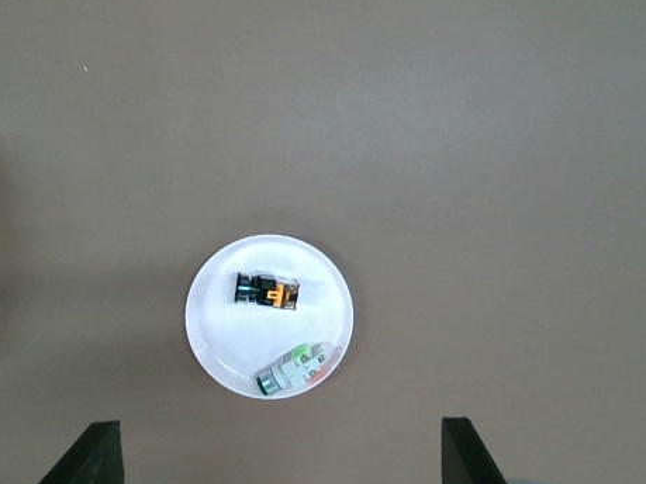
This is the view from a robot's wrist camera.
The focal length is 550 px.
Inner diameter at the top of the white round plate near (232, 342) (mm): 171 millimeters
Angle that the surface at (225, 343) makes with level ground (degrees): 3°
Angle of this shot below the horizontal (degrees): 83°
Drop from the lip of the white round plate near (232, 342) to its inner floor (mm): 14 millimeters
